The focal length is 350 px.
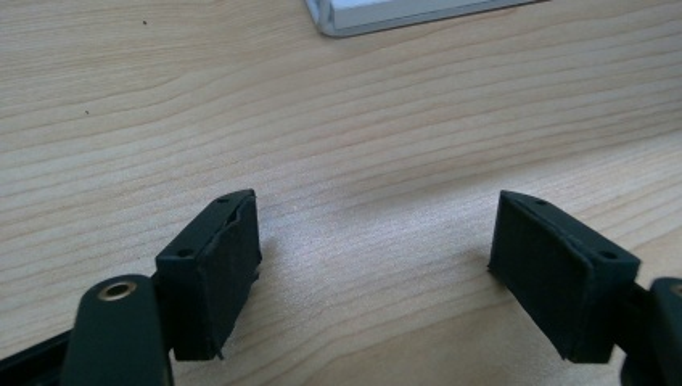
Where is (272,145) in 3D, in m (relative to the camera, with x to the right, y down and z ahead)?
(-0.025, -0.018, 0.128)

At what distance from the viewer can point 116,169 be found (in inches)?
4.84

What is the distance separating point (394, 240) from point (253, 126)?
0.223 feet

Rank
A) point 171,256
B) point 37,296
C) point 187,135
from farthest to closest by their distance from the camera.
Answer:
1. point 187,135
2. point 37,296
3. point 171,256

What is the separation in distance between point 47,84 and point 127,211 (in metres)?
0.08

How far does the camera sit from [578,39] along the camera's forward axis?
0.512ft

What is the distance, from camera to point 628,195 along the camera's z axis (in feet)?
0.38

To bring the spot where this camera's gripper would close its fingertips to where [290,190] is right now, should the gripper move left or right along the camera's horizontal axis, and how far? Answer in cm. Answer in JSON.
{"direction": "left", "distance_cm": 2.7}

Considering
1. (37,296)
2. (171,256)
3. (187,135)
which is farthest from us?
(187,135)

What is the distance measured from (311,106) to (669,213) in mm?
128

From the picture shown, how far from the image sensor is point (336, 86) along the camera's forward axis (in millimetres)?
142

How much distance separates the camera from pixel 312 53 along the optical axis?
0.15 meters

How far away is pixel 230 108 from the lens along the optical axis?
137 millimetres

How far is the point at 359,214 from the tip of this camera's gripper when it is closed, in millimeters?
4

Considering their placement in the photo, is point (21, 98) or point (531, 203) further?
point (21, 98)

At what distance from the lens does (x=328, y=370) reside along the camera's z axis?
9.2 centimetres

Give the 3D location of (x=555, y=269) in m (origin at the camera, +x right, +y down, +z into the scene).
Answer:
(0.043, 0.015, 0.069)

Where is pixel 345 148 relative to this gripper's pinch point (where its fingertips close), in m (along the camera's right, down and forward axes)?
(-0.008, -0.024, 0.014)

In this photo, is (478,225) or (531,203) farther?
(478,225)

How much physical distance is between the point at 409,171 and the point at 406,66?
0.173 feet

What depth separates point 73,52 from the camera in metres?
0.15

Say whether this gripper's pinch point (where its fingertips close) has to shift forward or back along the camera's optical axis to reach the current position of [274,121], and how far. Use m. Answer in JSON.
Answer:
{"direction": "forward", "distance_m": 0.020}

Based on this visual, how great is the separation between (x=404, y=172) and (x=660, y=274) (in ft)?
0.27

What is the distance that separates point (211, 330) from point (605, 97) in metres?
0.16

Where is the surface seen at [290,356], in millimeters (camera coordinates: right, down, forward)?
(-14, 44, 93)

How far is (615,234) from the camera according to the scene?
0.11 m
